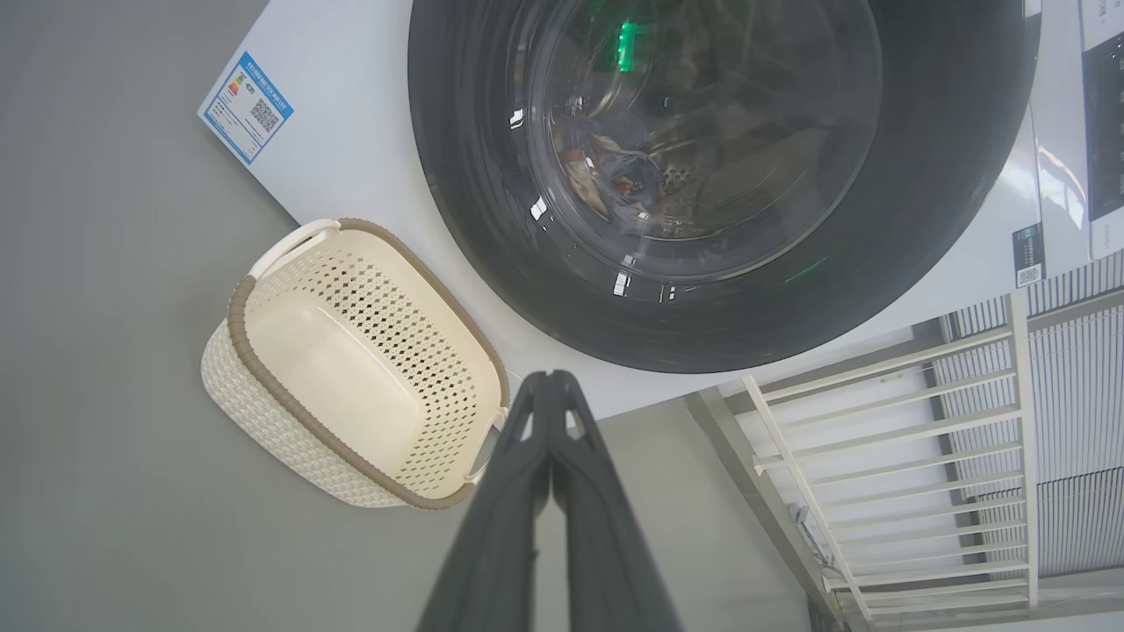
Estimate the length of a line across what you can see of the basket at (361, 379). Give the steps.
Physical span: about 23.9 cm
Endpoints: (287, 465), (442, 286)
Apparent span = sqrt((442 - 287)^2 + (465 - 286)^2) = 237 px
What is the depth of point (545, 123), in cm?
42.2
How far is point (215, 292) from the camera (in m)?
0.428
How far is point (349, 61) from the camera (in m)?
0.392
